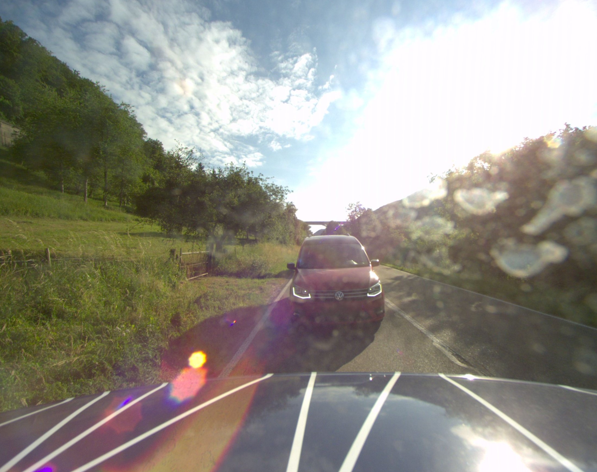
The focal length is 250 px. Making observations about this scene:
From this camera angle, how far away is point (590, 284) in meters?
7.77

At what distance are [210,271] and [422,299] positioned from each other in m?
9.74

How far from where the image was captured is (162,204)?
1526 centimetres

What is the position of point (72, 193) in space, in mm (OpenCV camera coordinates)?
(-41477, -7665, 49260)

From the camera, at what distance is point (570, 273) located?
8.30 metres

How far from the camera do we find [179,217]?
47.4ft

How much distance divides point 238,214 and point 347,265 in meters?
11.7

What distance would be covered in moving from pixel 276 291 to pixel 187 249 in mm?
16359

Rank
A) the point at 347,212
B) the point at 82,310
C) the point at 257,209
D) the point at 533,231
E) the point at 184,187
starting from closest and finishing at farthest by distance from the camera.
the point at 82,310 < the point at 533,231 < the point at 184,187 < the point at 257,209 < the point at 347,212

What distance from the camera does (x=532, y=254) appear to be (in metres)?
9.64

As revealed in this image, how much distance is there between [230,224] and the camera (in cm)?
1609

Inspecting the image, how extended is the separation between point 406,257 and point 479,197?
1308cm

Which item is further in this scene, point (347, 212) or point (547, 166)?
point (347, 212)

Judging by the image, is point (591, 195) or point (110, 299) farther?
point (591, 195)

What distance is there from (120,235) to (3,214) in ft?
25.9

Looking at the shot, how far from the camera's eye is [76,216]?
92.3ft

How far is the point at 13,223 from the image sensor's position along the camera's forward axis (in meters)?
20.2

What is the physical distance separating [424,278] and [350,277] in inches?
314

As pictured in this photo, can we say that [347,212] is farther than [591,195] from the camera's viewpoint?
Yes

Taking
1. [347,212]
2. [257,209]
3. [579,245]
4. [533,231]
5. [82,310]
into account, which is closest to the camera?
[82,310]

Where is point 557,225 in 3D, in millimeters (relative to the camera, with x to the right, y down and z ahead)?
(9625, -378, 8586)

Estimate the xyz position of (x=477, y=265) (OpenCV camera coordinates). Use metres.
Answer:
(9.85, 1.63, 12.88)

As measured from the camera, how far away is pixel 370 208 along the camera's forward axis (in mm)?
66221
